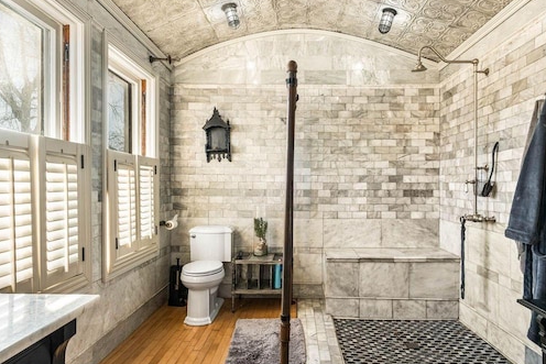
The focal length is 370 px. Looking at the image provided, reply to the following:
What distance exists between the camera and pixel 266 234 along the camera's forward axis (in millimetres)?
4063

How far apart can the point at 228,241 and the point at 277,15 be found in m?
2.32

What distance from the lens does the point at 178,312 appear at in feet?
12.1

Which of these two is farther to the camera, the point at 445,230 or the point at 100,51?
the point at 445,230

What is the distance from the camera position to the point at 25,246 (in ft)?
6.42

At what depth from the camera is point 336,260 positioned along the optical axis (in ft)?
11.5

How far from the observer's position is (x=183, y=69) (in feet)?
13.6

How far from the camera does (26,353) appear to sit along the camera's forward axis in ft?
3.28

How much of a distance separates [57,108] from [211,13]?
165 cm

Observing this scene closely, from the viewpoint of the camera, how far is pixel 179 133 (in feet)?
13.6

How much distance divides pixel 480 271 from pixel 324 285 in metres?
1.54

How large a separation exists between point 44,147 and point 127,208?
1.09 metres

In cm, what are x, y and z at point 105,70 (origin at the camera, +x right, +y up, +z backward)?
(-122, 81, -278)

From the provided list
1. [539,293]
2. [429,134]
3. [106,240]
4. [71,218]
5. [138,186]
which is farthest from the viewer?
[429,134]

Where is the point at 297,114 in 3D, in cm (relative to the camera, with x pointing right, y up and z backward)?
(28, 73, -404)

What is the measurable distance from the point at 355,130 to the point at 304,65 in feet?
2.97

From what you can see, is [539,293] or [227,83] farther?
[227,83]

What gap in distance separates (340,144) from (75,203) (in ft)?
8.58

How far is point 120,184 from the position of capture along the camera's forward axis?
3.01 meters

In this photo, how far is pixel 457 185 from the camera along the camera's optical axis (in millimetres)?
3480

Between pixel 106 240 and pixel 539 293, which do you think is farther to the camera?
pixel 106 240

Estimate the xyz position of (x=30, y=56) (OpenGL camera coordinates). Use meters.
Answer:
(-1.43, 0.74, -2.26)

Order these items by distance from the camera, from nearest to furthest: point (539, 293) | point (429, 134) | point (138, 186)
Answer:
point (539, 293), point (138, 186), point (429, 134)
